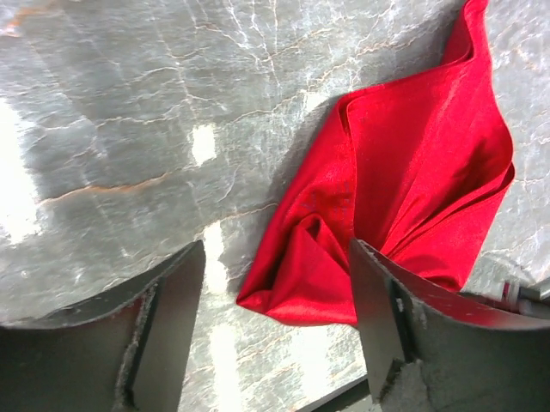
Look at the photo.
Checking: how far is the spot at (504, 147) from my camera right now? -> 248 millimeters
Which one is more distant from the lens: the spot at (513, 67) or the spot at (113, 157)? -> the spot at (513, 67)
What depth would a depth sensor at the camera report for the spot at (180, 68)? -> 148 millimeters
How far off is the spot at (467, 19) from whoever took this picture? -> 215 millimeters
